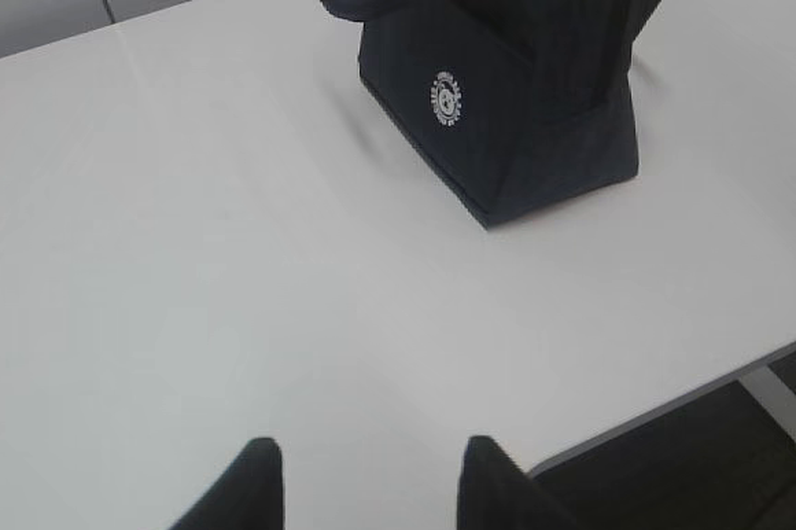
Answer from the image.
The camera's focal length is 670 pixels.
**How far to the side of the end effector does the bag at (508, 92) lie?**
Right 8.2 cm.

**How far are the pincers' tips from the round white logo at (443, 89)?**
Approximately 37.4 cm.

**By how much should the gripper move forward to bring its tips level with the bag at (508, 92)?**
Approximately 30.5 cm.

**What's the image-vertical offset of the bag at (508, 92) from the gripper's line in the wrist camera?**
Up 4.8 cm.

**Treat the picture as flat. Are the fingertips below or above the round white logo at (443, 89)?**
Below.

